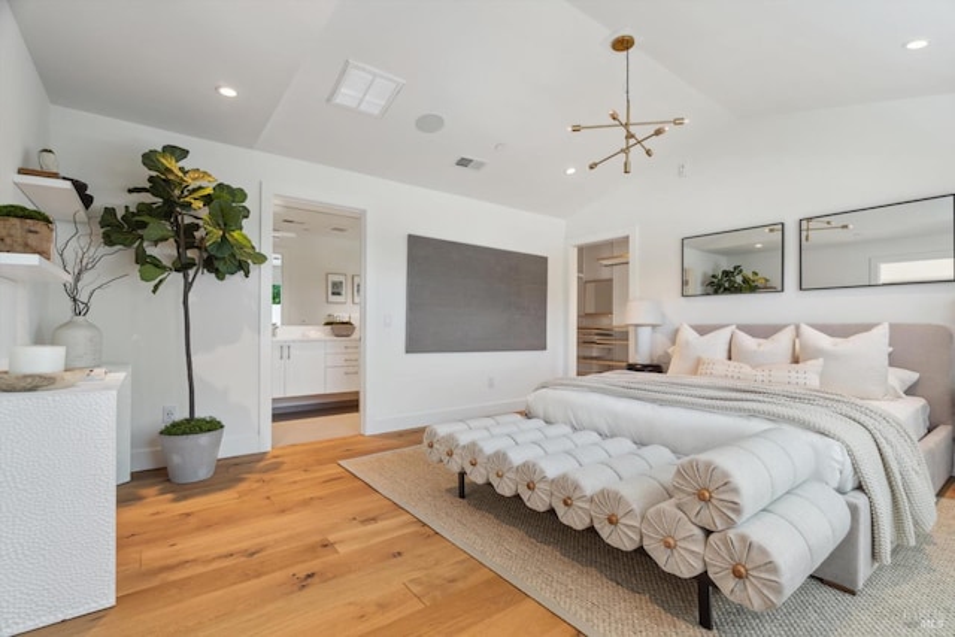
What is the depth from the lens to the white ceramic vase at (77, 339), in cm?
253.1
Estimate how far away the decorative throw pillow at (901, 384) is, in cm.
291.4
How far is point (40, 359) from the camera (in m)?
1.567
